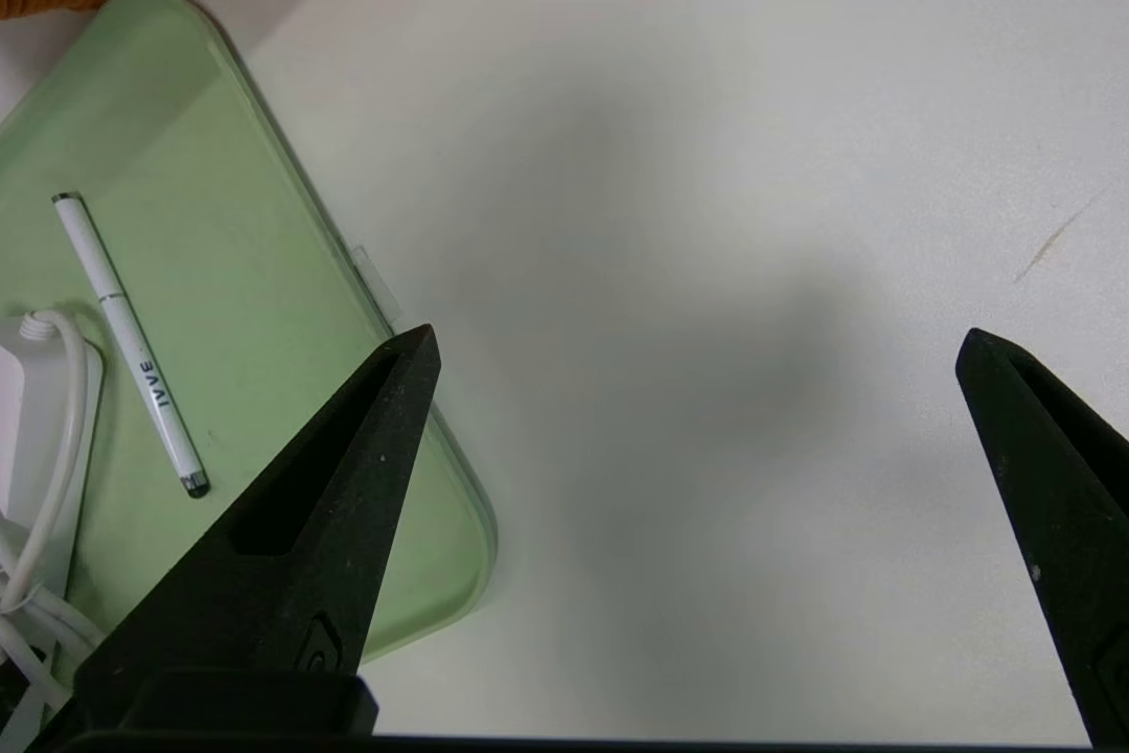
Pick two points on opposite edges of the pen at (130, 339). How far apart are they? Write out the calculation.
Actual size ~ 14.0 cm
Edge pixels: (63, 192), (202, 495)
Size in pixels = sqrt((202 - 63)**2 + (495 - 192)**2) = 333 px
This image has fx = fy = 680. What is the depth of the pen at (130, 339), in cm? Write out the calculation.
Distance = focal length * actual size / size in pixels = 680 * 14.0 / 333 = 28.6 cm
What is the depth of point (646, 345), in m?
0.227
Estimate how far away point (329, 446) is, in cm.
8.7
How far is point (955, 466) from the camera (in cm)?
20.4
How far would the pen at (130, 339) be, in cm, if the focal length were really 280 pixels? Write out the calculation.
Distance = focal length * actual size / size in pixels = 280 * 14.0 / 333 = 11.8 cm
